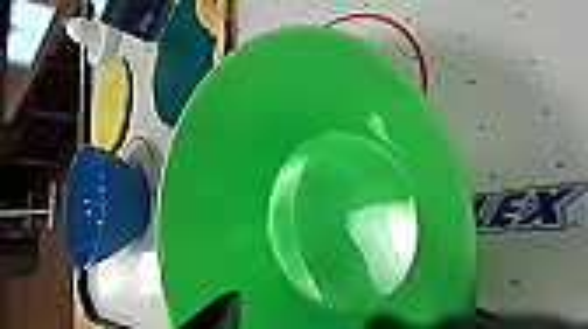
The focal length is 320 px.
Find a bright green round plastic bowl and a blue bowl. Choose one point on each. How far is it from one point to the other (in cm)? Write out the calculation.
Bright green round plastic bowl: at (316, 218), depth ≈ 21.7 cm
Blue bowl: at (106, 194), depth ≈ 34.8 cm
Gap across the image ≈ 22.1 cm
Depth gap = 34.8 − 21.7 = 13.1 cm
Straight-line distance = √(gap across the image² + depth gap²) = √(22.1² + 13.1²) = 25.7 cm
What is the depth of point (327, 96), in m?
0.19
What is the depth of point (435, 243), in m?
0.13
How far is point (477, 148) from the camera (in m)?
0.16
